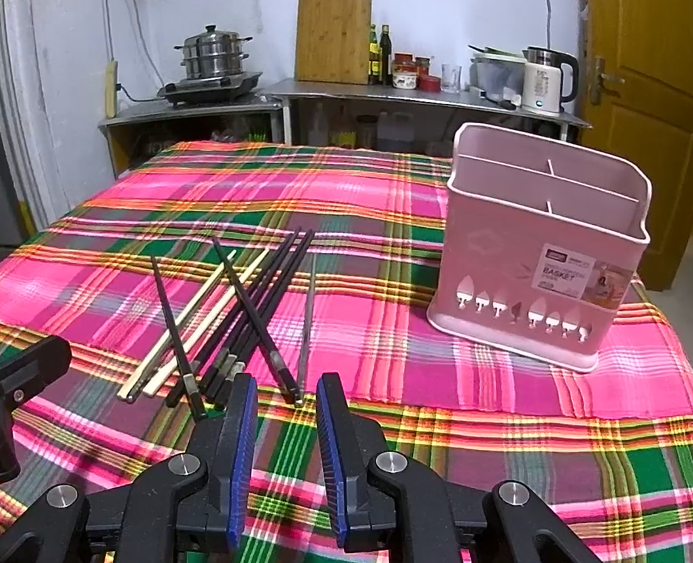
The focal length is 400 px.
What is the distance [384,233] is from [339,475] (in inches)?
14.10

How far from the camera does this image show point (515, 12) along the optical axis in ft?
4.425

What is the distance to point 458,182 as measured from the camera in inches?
10.82

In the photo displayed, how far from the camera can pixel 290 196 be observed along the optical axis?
1.590 ft

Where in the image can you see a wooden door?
[633,42]

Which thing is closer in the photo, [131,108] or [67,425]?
[67,425]

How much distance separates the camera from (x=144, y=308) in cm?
30.7

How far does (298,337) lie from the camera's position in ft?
0.940

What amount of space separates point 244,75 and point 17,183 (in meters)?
0.977

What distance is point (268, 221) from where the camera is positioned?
0.435 meters

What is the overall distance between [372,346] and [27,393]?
8.54 inches

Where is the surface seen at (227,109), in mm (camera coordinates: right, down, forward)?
(-381, -581, 1225)

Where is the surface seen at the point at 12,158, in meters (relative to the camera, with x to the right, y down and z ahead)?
(-1.195, -0.466, 1.044)

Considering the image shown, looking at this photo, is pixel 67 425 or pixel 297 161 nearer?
pixel 67 425

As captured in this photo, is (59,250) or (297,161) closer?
(59,250)

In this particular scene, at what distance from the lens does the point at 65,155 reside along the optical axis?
1.132 m

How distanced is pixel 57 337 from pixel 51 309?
22.1cm

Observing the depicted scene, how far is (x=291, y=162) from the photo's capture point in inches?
24.84
